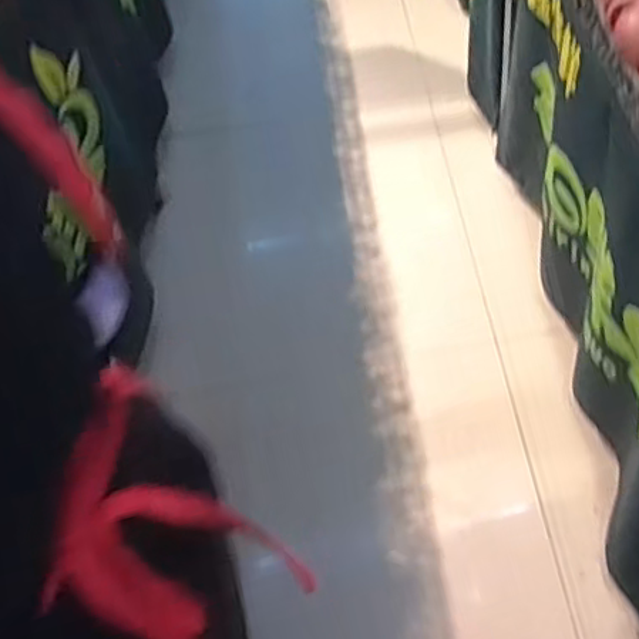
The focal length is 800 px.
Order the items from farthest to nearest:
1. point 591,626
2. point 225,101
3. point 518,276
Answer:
point 225,101 → point 518,276 → point 591,626

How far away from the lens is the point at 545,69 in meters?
1.431

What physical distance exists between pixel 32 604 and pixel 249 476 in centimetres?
111.5

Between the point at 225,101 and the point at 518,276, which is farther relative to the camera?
the point at 225,101

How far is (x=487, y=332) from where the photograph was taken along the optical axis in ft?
5.428

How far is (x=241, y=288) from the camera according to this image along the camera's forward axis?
1.635m

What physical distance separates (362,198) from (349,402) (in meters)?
0.555

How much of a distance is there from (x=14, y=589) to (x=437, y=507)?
3.755ft

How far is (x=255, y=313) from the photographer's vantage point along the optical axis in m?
1.619

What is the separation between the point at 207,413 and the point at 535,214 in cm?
80.8

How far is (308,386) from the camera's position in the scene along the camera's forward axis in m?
1.591

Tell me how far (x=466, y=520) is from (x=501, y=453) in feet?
0.472

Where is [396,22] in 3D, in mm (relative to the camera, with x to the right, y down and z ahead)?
(227, -863, 2301)

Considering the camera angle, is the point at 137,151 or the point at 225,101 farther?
the point at 225,101

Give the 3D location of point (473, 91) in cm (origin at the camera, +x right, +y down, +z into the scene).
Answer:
(39.2, -58.2, 199.0)

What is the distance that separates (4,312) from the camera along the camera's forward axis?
0.389 m

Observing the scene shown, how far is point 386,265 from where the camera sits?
177.8 cm

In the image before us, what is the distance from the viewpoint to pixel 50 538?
42.2 centimetres

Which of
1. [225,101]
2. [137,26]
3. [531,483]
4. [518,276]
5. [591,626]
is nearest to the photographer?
[591,626]

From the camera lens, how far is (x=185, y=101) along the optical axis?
2.145 metres

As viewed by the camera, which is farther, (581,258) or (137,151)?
(137,151)

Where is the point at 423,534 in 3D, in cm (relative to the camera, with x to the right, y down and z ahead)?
(19.0, 38.6, 143.6)

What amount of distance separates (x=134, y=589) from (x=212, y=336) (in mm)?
1160
